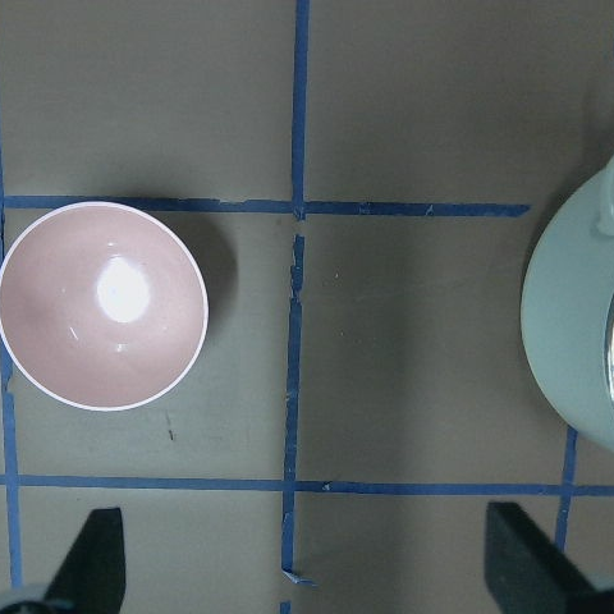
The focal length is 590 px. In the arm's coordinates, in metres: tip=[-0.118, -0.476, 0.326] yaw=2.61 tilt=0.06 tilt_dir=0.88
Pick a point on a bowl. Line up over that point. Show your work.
Bowl: at (102, 307)
Spot straight below the gripper: (273, 312)
Offset right in the picture ≈ -0.137 m
Offset up in the picture ≈ 0.006 m
Picture right, in the arm's axes = (cos(yaw), sin(yaw)) = (cos(2.61), sin(2.61)) = (-0.862, 0.507)
Picture up, in the arm's axes = (-sin(yaw), cos(yaw)) = (-0.507, -0.862)
Move = offset right × picture right + offset up × picture up = -0.137 × (-0.862, 0.507) + 0.006 × (-0.507, -0.862) = (0.115, -0.075) m
Target = tip + move = (-0.118, -0.476) + (0.115, -0.075) = (-0.003, -0.551) m
Length of the move = √(0.115² + (-0.075)²) = 0.137 m
Lined up before moving (within 0.02 m)? 0.137 ≥ 0.02, so no
